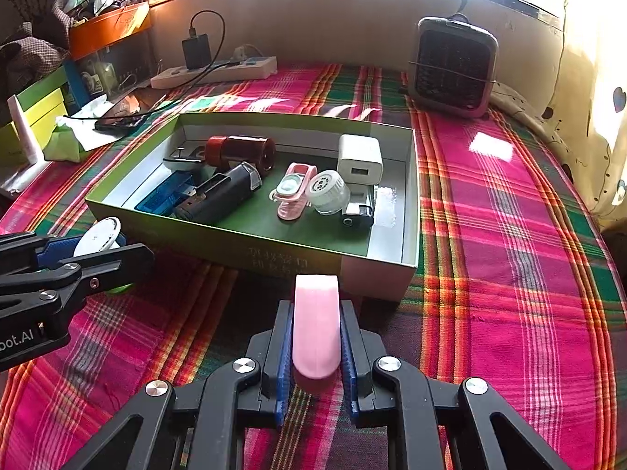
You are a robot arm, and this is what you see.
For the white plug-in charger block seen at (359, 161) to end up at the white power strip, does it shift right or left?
Left.
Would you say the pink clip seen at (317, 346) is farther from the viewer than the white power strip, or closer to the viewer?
Closer.
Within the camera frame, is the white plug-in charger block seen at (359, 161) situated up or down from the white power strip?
Down.
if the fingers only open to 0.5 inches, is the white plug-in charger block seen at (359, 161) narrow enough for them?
Nope.
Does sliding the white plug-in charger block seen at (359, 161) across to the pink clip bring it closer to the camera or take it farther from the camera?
Closer.
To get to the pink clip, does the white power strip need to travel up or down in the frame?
Down.
